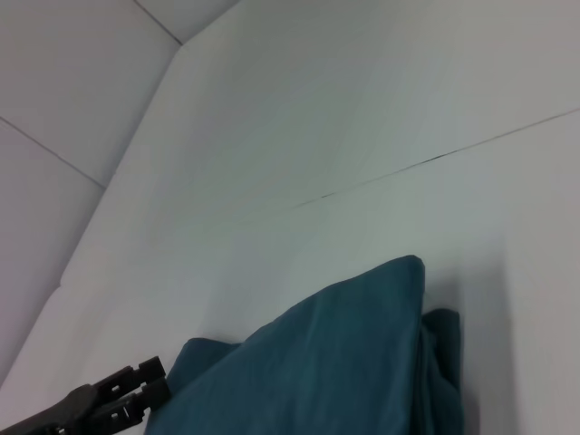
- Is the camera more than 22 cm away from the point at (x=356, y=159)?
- Yes
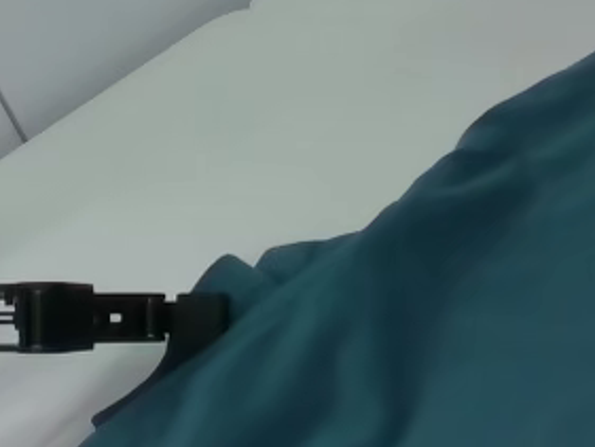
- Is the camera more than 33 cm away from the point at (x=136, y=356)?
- Yes
